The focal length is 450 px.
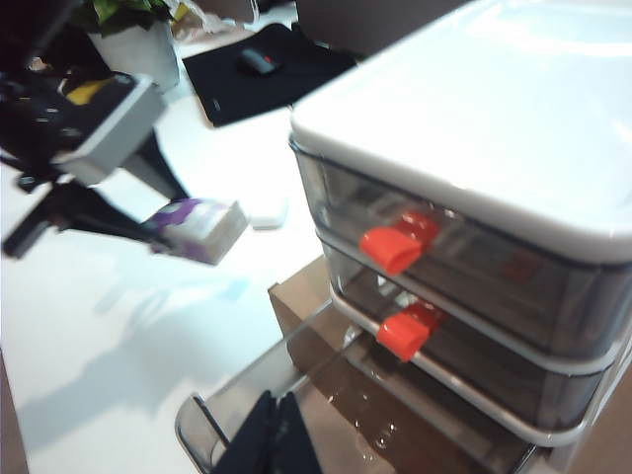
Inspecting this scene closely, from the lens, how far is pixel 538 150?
0.440ft

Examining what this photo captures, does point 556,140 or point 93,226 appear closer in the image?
point 556,140

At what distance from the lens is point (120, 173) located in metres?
0.695

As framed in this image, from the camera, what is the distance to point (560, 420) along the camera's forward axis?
0.160 metres

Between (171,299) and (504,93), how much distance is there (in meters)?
0.396

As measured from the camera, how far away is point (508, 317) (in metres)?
0.144

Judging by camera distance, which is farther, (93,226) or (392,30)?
(392,30)

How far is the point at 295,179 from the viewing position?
1.986ft

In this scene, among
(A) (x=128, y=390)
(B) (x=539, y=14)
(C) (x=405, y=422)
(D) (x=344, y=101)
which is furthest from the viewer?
(A) (x=128, y=390)

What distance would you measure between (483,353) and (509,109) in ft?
0.298

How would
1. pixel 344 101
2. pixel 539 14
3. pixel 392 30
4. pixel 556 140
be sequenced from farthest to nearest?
pixel 392 30, pixel 539 14, pixel 344 101, pixel 556 140

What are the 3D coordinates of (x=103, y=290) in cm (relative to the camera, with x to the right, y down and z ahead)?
(-24.0, 6.1, 49.5)

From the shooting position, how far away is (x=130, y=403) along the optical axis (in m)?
0.382

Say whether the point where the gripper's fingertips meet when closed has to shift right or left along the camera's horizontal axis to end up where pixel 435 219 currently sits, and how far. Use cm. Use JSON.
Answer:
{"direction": "right", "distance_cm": 4.5}

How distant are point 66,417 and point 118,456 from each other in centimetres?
7.0

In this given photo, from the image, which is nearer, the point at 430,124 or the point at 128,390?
the point at 430,124

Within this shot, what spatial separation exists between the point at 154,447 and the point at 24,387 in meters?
0.159

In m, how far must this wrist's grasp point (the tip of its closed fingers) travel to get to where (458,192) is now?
0.077

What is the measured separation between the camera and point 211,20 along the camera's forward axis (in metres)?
1.174

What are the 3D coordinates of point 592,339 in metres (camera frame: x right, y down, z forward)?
(0.077, 0.030, 0.129)

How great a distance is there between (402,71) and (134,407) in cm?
34.2

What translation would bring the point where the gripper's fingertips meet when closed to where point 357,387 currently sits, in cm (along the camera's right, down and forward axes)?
(3.2, 5.9, 18.8)

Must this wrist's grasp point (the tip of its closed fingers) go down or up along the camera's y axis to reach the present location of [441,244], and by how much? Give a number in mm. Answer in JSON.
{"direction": "up", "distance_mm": 34}

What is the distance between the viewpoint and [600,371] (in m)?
0.142

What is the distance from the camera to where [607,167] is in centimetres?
12.3

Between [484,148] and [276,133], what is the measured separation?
60.5cm

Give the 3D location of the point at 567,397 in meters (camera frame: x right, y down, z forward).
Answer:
(0.082, 0.054, 0.151)
